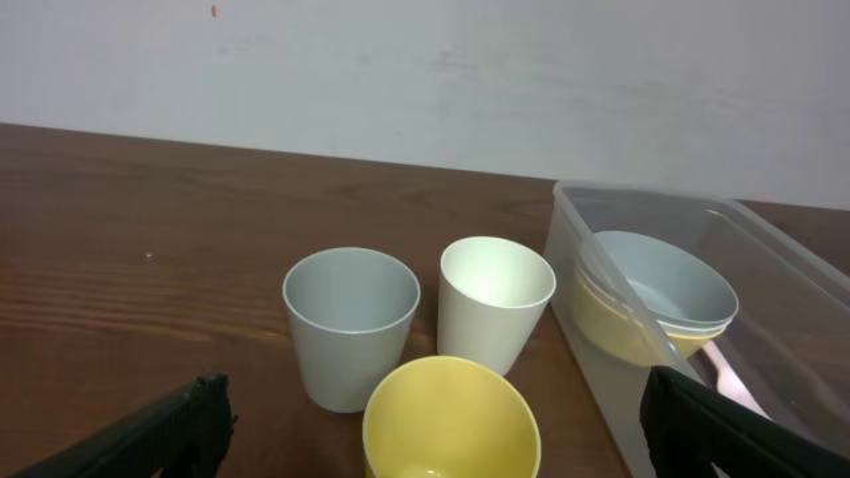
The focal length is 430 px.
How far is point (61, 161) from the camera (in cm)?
49.0
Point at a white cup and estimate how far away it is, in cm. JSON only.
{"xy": [497, 278], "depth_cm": 32.1}
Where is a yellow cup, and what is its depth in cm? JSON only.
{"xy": [449, 425], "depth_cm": 22.6}
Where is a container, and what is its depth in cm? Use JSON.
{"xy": [780, 351], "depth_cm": 34.0}
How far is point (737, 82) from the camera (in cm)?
55.5
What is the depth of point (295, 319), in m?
0.228
